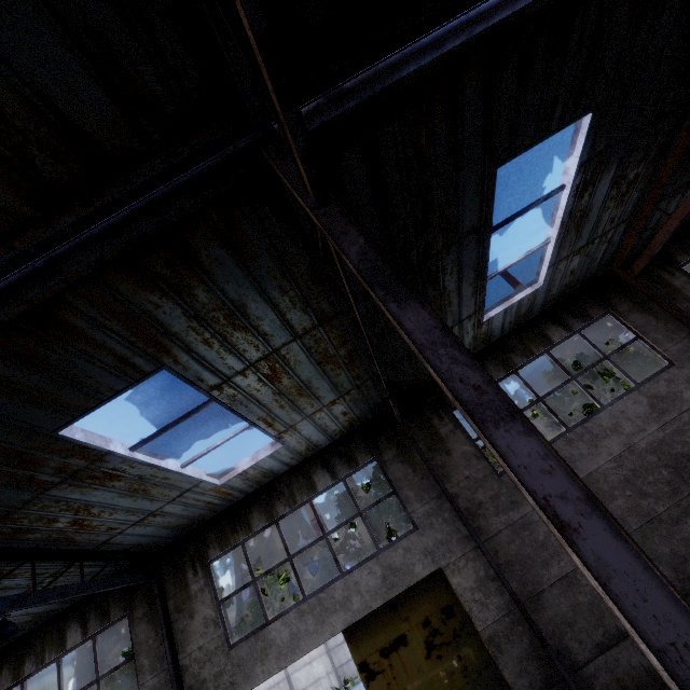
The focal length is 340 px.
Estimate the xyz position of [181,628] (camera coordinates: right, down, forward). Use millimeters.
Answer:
(-4250, 7364, 8977)

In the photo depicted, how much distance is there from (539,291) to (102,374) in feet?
33.1

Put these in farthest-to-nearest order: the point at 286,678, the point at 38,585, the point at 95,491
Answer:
1. the point at 286,678
2. the point at 38,585
3. the point at 95,491

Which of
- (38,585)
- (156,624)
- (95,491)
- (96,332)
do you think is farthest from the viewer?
(156,624)

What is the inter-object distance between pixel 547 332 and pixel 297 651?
34.9 ft

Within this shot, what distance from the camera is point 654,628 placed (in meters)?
1.42

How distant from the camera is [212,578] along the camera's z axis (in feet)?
30.8

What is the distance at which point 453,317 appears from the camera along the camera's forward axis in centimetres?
831

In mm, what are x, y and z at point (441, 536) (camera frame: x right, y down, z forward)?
(2393, 4745, 8555)

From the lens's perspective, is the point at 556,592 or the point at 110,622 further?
the point at 110,622

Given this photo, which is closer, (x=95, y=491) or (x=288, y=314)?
(x=288, y=314)

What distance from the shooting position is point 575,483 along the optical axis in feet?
5.55

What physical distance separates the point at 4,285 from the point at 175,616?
9653 millimetres

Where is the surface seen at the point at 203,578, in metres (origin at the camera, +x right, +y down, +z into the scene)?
(-3.86, 6.35, 9.38)

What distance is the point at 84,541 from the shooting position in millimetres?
7840

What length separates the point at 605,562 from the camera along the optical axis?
154 centimetres

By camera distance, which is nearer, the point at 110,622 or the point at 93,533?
the point at 93,533

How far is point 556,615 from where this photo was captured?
7.45 meters

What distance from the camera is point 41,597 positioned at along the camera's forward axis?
6.76 m

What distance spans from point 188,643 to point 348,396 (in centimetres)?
752

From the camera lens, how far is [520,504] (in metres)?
8.48

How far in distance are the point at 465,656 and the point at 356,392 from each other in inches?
247

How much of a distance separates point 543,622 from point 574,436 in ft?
13.9
